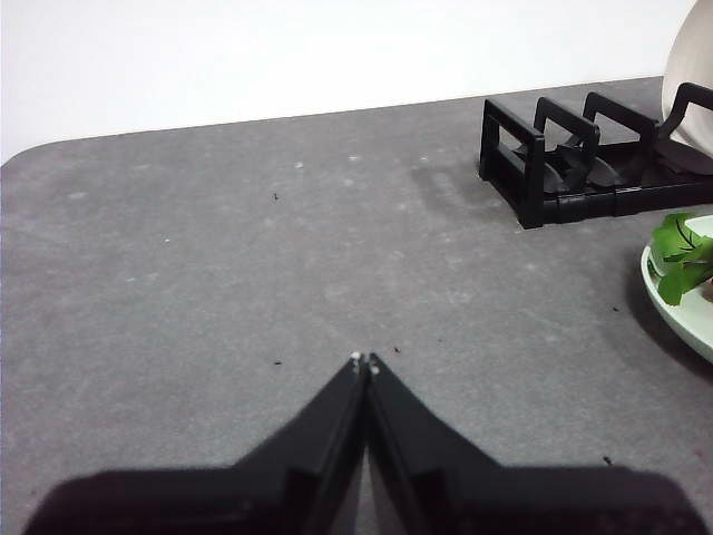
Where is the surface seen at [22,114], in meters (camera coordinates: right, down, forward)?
(-0.465, -0.210, 0.690)

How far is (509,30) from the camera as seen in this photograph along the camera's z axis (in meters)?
0.75

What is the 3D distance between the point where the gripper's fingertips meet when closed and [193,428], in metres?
0.18

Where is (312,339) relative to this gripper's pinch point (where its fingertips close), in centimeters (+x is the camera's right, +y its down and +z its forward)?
(-3.4, 1.9, 19.4)

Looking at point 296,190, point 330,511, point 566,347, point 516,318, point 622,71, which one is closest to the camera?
point 330,511

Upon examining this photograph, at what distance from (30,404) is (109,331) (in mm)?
66

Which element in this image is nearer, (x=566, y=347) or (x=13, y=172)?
(x=566, y=347)

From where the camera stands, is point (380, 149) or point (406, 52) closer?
point (380, 149)

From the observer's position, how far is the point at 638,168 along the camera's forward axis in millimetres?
437

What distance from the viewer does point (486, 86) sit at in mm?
789

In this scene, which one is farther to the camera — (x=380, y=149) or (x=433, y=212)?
(x=380, y=149)

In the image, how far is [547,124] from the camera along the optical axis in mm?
638

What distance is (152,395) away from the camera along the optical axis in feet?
0.96

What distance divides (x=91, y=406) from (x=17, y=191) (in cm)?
39.9

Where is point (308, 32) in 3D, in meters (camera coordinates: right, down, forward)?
(-0.078, -0.324, 0.700)

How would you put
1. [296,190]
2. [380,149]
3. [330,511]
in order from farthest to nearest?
[380,149] > [296,190] > [330,511]

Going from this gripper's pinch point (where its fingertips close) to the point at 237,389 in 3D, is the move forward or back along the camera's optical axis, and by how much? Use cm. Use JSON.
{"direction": "forward", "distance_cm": 16.1}

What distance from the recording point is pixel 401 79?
0.76 metres

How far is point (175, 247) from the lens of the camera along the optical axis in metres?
0.44

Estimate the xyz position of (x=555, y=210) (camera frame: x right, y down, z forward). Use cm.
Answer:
(16.1, -4.9, 42.8)

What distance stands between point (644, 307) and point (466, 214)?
17.0cm

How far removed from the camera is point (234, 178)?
21.94 inches

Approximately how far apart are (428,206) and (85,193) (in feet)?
1.21

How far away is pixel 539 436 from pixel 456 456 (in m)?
0.20

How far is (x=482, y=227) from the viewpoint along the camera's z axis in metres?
0.44

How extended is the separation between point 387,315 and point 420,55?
1.750ft

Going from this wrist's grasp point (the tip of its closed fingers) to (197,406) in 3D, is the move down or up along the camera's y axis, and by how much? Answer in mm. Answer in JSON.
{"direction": "down", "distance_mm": 50}
